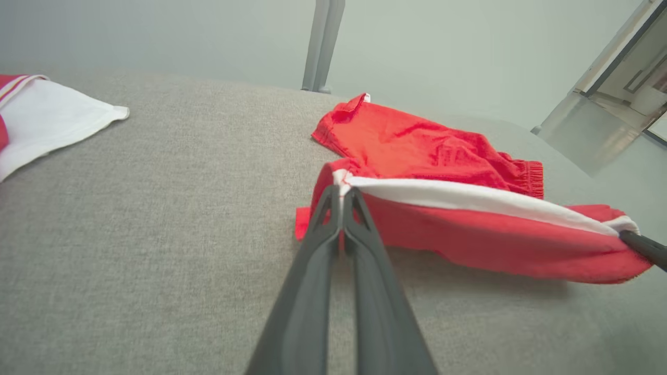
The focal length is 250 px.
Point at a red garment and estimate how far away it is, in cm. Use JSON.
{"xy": [404, 146], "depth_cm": 32.8}
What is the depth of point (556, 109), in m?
1.011
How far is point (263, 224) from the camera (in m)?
0.208
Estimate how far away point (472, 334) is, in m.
0.194
